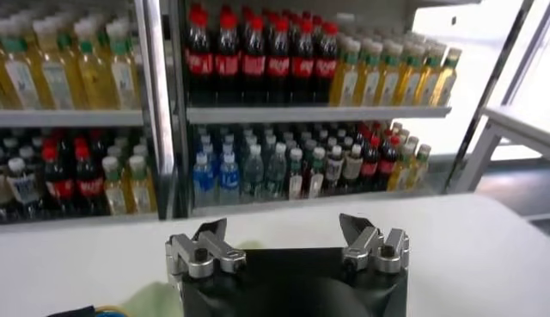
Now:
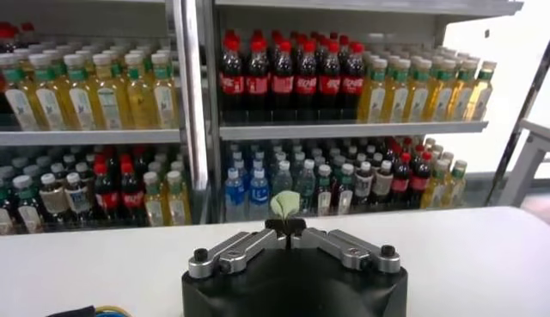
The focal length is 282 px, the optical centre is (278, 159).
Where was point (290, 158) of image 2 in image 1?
[262, 141]
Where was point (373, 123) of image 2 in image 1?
[344, 107]
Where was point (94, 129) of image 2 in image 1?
[40, 109]
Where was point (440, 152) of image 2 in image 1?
[406, 136]
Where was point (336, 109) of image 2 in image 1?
[308, 93]
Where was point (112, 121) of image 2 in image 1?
[61, 100]
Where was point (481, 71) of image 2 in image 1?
[447, 58]
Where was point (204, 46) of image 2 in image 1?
[167, 19]
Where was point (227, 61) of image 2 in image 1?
[194, 37]
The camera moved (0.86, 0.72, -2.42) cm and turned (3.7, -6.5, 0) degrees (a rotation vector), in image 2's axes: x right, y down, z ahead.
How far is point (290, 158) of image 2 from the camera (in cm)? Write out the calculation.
In image 1: (262, 141)
Lens distortion: small
With the camera's turn undone = (262, 141) rotated by (-3.7, 6.5, 0) degrees = (294, 159)
Disparity in x = 294 - 290 = 4 px, too small to triangulate
Depth: about 101.0 cm
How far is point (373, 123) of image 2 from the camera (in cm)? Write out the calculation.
In image 1: (344, 107)
Lens distortion: small
With the camera's turn undone = (344, 107) rotated by (-3.7, 6.5, 0) degrees = (378, 124)
Disparity in x = 378 - 373 = 5 px, too small to triangulate
Depth: about 88.8 cm
